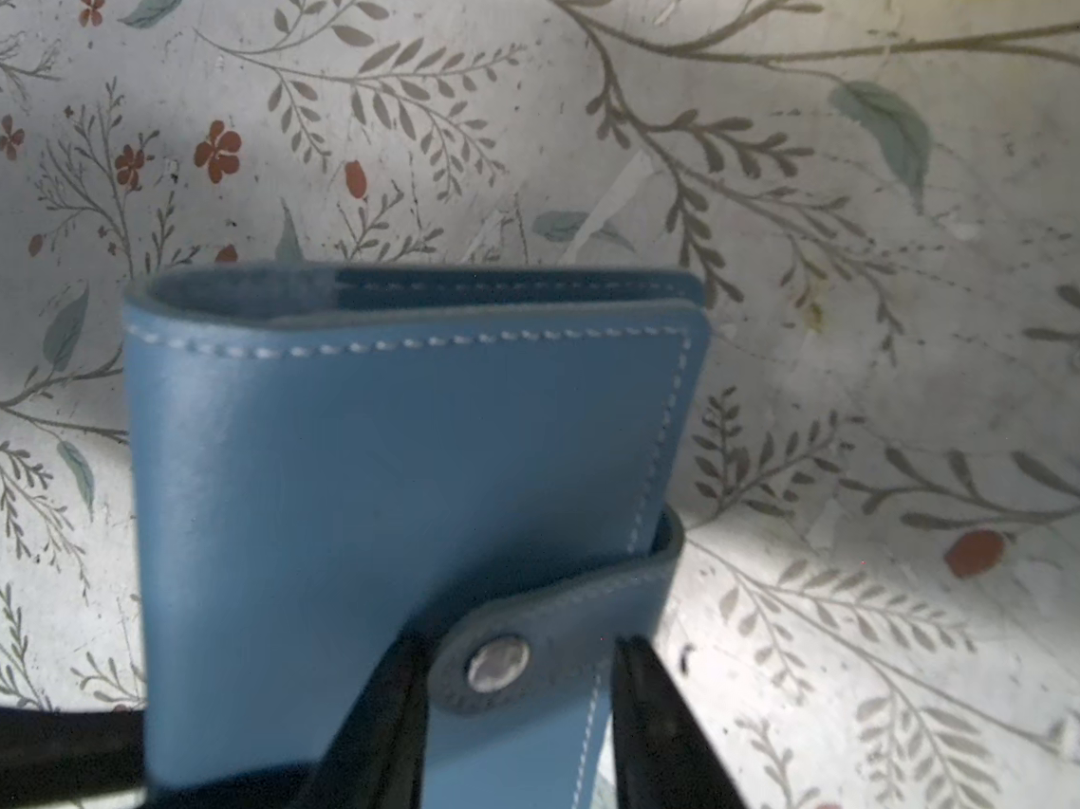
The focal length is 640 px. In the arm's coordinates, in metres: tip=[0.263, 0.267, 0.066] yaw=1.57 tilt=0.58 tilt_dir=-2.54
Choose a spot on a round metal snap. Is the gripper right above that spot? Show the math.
Round metal snap: at (501, 659)
Going straight down, the gripper lands at: (531, 675)
Error right in the image: about -0.003 m
Error up in the image: about 0.005 m
Image right, in the arm's axes = (cos(yaw), sin(yaw)) = (cos(1.57), sin(1.57)) = (0.001, 1.000)
Image up, in the arm's axes = (-sin(yaw), cos(yaw)) = (-1.000, 0.001)
Move = error right * image right + error up * image up = -0.003 * (0.001, 1.000) + 0.005 * (-1.000, 0.001) = (-0.005, -0.003) m
Target = tip + move = (0.263, 0.267) + (-0.005, -0.003) = (0.258, 0.264) m
Length of the move = sqrt((-0.005)^2 + (-0.003)^2) = 0.006 m
Lined up (within 0.02 m)? 0.006 < 0.02, so yes
